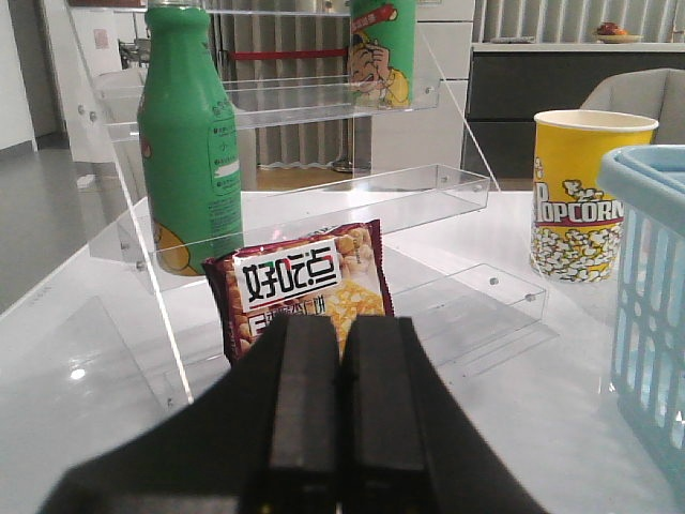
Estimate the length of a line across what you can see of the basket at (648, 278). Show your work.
Actual size ≈ 20.3 cm
Opposite edges: (641, 146), (641, 440)
Apparent size = 440 − 146 = 294 px
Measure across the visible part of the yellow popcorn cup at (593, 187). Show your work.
Actual size ≈ 19.6 cm
Opposite edges: (591, 282), (596, 110)
Apparent size = √((596 − 591)² + (282 − 110)²) = 172 px
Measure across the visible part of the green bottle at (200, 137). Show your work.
Actual size ≈ 6.3 cm
Opposite edges: (140, 144), (236, 134)
Apparent size = √((236 − 140)² + (144 − 134)²) = 97 px
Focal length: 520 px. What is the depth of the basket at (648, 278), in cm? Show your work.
Distance from the camera = focal length × actual size / apparent size = 520 × 20.3 / 294 = 35.9 cm
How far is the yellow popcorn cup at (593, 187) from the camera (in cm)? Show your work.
Distance from the camera = focal length × actual size / apparent size = 520 × 19.6 / 172 = 59.3 cm
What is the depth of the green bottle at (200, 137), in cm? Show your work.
Distance from the camera = focal length × actual size / apparent size = 520 × 6.3 / 97 = 33.8 cm
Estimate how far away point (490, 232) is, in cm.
74.3
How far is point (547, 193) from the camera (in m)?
0.572
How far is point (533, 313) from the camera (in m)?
0.528
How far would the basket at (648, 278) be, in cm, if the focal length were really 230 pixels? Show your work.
Distance from the camera = focal length × actual size / apparent size = 230 × 20.3 / 294 = 15.9 cm
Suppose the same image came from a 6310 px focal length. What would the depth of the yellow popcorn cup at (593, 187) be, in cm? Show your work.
Distance from the camera = focal length × actual size / apparent size = 6310 × 19.6 / 172 = 719.0 cm
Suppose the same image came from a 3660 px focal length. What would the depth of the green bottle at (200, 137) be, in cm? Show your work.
Distance from the camera = focal length × actual size / apparent size = 3660 × 6.3 / 97 = 237.7 cm
